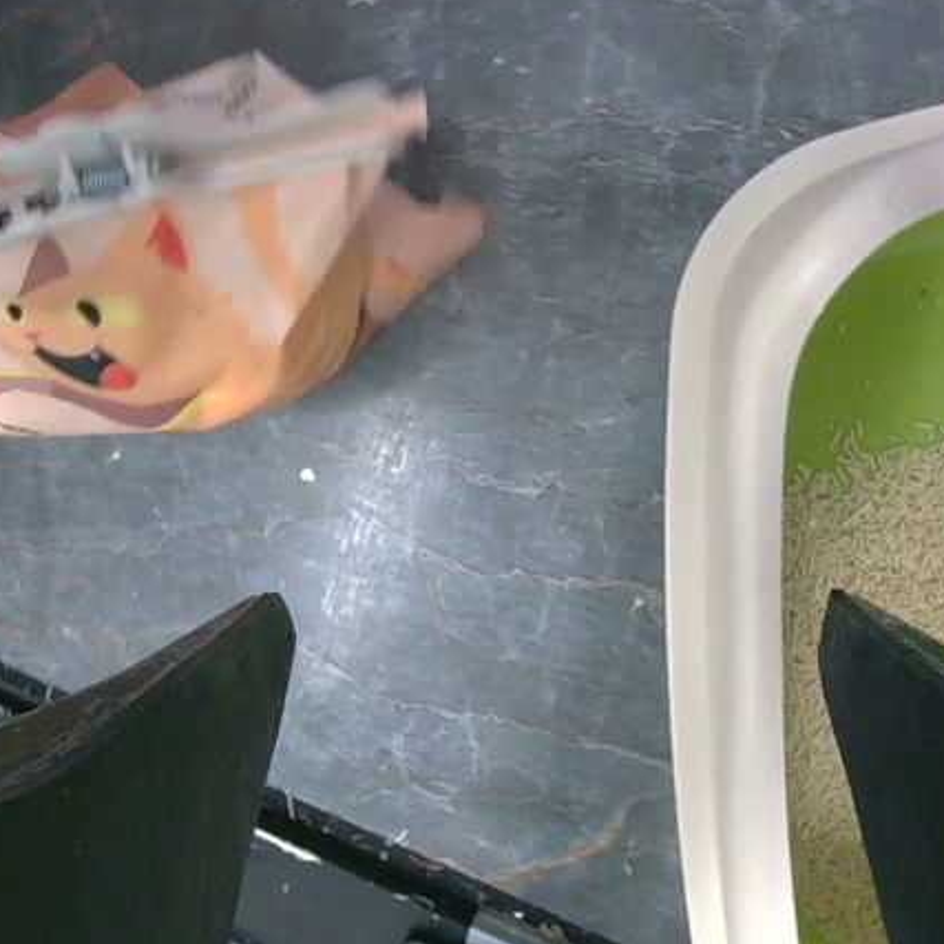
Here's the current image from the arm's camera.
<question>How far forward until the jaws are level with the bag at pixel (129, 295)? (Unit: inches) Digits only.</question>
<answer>6.8</answer>
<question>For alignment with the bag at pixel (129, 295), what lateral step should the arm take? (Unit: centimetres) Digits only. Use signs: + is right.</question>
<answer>-14.0</answer>
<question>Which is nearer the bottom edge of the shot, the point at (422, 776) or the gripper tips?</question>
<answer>the point at (422, 776)</answer>
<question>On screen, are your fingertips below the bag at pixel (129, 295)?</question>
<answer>yes</answer>
